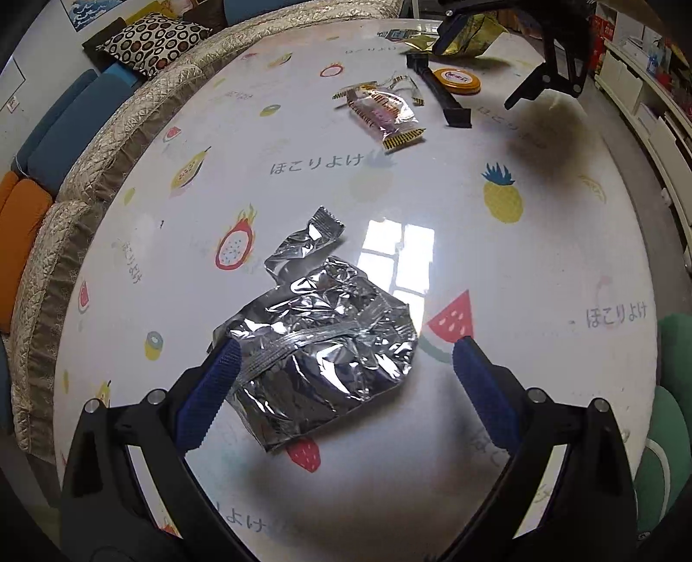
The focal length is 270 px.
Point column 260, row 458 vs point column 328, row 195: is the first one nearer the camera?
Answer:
yes
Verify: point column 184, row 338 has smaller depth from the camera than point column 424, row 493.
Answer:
no
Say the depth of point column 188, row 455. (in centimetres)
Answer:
13.3cm.
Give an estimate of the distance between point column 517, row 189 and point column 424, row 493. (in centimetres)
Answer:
Best guess: 22.2cm.
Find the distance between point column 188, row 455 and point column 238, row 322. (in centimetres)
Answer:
Roughly 12.0cm.
